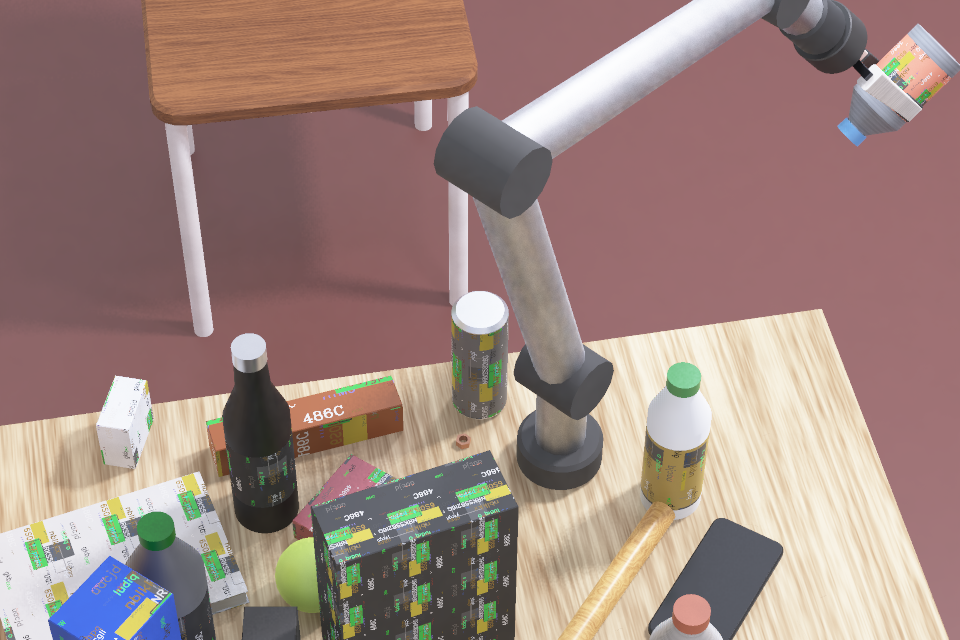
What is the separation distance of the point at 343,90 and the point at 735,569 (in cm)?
115.0

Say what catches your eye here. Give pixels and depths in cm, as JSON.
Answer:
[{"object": "bottle", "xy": [676, 443], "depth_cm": 197.3}]

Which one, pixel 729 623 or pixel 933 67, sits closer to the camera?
pixel 729 623

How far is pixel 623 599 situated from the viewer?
2.002 metres

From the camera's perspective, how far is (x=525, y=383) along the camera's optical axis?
2.007 metres

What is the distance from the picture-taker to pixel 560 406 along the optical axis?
1.988 m

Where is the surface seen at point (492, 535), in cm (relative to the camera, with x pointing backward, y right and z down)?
(-182.6, 1.0, 17.7)

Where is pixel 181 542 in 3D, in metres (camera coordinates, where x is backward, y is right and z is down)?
(-1.822, -0.245, 0.182)

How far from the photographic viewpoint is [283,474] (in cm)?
199.5

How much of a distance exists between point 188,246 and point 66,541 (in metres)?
1.145

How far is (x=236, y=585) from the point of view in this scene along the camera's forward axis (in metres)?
1.988

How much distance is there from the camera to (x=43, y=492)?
81.77 inches

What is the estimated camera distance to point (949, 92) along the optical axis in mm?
3619

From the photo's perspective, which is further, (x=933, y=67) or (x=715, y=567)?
(x=933, y=67)

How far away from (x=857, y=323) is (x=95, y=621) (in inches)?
70.41

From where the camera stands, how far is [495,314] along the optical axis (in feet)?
6.713

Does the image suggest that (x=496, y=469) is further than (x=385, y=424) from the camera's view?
No

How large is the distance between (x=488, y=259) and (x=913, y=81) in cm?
120.2
